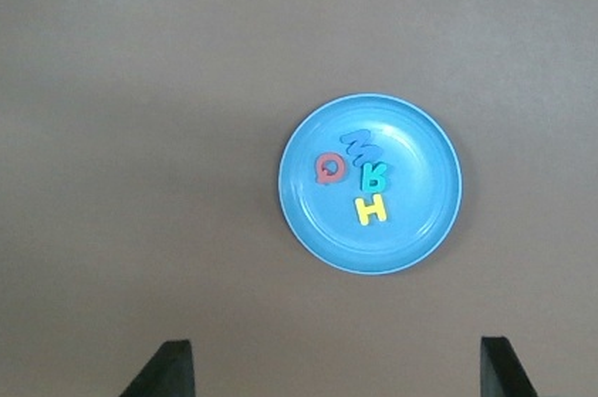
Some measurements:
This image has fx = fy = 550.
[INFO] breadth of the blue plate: 20.0 centimetres
